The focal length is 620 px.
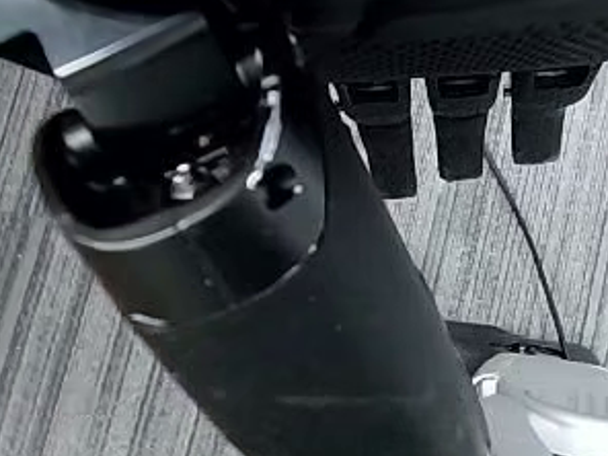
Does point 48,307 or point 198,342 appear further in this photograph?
point 48,307

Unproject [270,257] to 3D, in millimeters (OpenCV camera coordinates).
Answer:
(-4, 4, 78)

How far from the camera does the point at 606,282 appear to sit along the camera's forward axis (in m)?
0.558

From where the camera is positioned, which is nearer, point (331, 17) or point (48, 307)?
point (331, 17)

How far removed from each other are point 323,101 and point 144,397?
1.956ft

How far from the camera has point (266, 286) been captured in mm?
80

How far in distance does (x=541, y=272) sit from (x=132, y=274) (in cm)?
55.0

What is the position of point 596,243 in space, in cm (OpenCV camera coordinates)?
(28.0, 1.5, 56.4)

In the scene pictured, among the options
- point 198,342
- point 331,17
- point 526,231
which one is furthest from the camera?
point 526,231

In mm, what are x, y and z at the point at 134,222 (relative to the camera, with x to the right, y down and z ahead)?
(-19, -1, 74)

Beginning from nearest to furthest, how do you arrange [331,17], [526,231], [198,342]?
[331,17] → [198,342] → [526,231]

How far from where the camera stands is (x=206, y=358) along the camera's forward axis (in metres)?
0.087

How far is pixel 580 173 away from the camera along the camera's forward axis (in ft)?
1.890

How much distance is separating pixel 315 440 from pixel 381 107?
0.059 metres

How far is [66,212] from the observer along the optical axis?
0.249 feet

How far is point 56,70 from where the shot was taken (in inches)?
2.70

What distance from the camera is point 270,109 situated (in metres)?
0.070

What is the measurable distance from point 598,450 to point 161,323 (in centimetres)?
28.0

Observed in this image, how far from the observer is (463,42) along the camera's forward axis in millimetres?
67

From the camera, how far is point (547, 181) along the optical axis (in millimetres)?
581

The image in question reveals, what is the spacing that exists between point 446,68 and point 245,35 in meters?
0.026
